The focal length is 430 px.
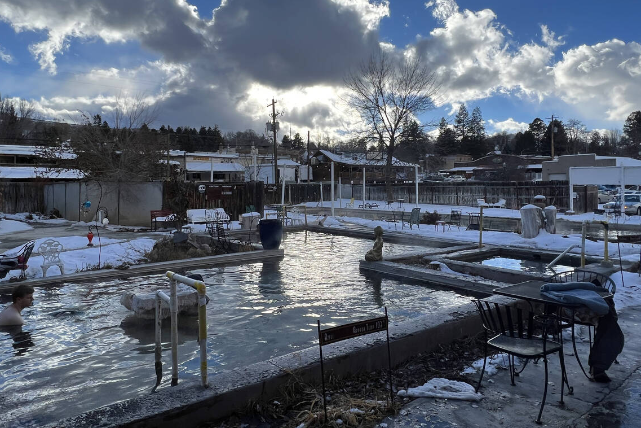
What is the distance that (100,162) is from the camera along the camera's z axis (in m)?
20.3

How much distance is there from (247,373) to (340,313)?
3.16m

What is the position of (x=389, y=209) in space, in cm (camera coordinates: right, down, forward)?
(438, -27, 2772)

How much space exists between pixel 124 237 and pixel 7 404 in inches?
456

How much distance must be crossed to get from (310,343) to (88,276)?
5.98 m

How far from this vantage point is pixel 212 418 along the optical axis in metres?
3.33

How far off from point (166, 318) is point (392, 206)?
84.7 ft

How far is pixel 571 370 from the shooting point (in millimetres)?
4325

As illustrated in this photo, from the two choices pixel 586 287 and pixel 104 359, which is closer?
pixel 586 287

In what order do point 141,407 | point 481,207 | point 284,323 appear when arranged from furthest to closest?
point 481,207 > point 284,323 > point 141,407

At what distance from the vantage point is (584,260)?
30.8ft

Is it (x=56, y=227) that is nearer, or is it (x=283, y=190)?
(x=56, y=227)

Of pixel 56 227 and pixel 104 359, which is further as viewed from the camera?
pixel 56 227

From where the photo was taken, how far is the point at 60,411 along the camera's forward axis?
385 cm

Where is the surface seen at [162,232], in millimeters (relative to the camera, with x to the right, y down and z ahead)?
(-6198, 715, 16977)

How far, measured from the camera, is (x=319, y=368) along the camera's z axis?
398cm

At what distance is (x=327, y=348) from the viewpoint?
4279mm

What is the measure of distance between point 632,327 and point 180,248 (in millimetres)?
10349

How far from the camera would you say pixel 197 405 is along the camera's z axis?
10.6 ft

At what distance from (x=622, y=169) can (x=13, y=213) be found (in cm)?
3275

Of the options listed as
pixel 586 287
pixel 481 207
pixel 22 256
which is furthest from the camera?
pixel 481 207

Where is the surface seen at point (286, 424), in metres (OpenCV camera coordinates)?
(-0.26, 1.59, 3.30)

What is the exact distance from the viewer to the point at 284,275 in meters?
9.68
